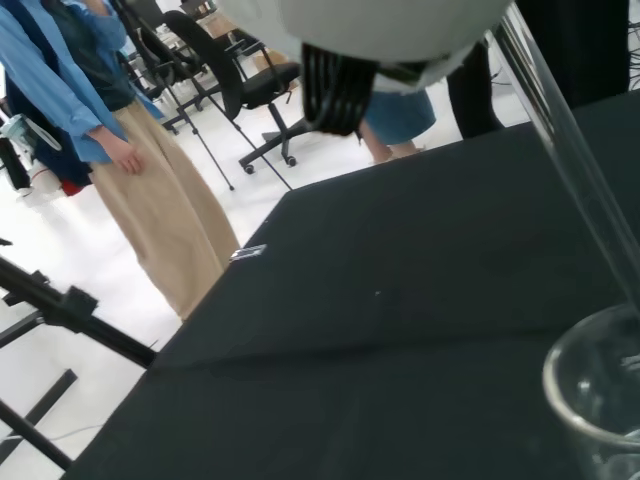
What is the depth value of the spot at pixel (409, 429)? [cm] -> The spot at pixel (409, 429) has a depth from the camera of 36.3 cm.
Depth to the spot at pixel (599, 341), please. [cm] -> The range from the camera to the spot at pixel (599, 341) is 23.4 cm.
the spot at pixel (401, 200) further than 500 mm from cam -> yes
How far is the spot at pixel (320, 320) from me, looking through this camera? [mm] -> The z-distance from the camera to the spot at pixel (320, 320) is 507 mm.
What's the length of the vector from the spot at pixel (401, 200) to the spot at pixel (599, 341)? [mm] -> The straight-line distance between the spot at pixel (401, 200) and the spot at pixel (599, 341) is 406 mm.
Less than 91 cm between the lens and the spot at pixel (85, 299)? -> yes
